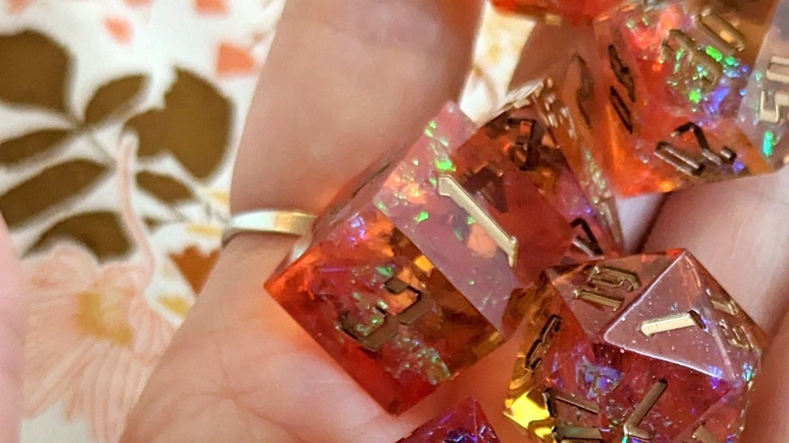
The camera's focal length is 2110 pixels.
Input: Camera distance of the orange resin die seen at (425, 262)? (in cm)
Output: 17.9 cm
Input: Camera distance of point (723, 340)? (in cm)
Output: 17.7 cm
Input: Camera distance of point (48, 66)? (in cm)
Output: 21.4 cm
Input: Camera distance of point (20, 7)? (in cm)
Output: 21.7 cm
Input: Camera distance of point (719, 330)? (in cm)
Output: 17.8 cm
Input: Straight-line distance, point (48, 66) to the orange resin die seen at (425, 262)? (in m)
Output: 0.058 m
